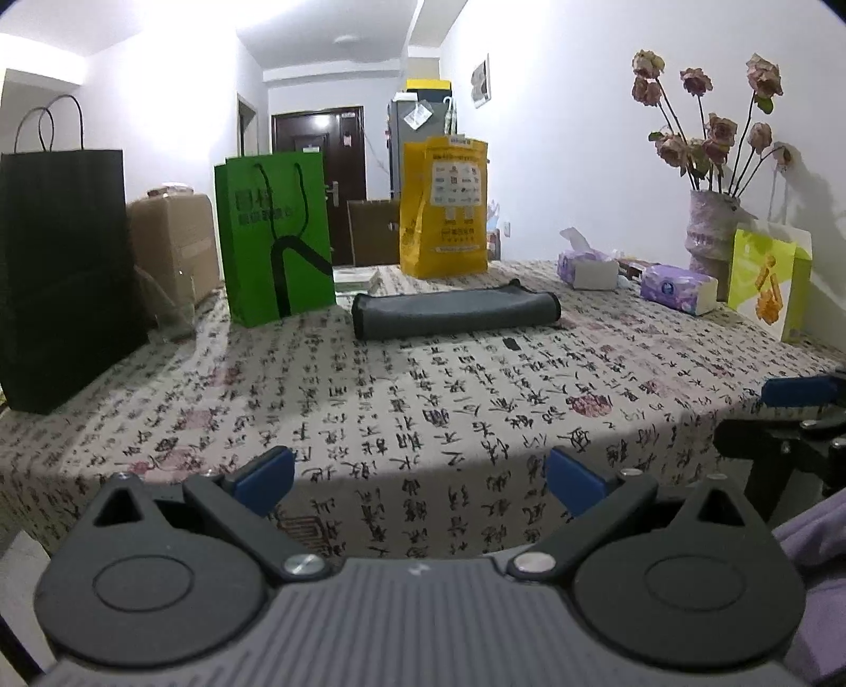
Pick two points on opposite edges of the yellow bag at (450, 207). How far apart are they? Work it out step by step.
Actual size: about 19.2 cm
Edges: (400, 207), (486, 207)
Size in pixels = 486 - 400 = 86 px
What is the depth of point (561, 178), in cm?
150.9
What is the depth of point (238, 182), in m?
0.507
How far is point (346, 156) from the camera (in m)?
4.410
